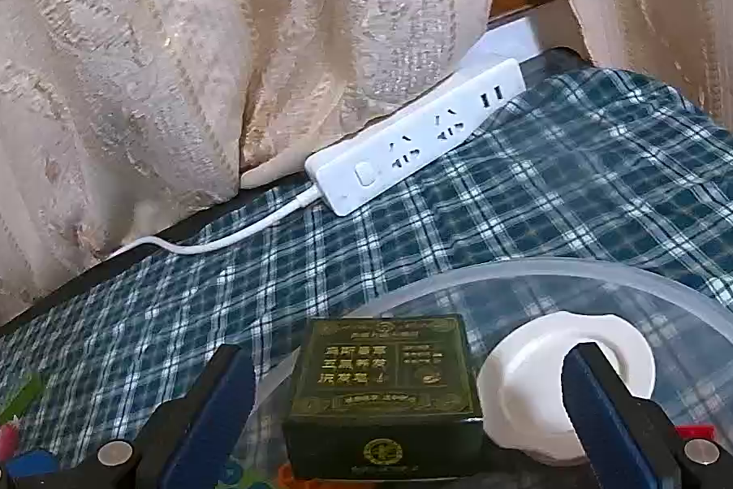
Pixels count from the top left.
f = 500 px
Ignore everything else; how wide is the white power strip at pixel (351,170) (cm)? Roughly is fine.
5
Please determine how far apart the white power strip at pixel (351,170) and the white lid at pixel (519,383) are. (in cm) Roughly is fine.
22
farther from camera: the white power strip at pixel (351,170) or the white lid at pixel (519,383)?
white power strip
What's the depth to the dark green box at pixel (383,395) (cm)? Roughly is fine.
16
